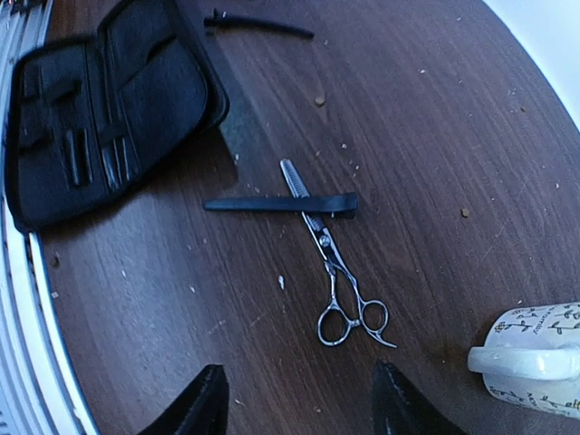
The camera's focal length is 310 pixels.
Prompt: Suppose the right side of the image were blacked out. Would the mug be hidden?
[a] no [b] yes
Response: [b] yes

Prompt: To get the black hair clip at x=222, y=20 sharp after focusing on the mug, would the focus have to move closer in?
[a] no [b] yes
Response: [a] no

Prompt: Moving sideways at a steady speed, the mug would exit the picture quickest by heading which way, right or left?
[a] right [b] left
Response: [a] right

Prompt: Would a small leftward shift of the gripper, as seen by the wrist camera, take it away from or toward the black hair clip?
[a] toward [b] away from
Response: [a] toward

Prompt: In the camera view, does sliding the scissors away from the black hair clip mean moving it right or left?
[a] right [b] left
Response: [a] right

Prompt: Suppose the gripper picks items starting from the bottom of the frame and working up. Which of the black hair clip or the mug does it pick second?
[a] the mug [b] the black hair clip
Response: [b] the black hair clip

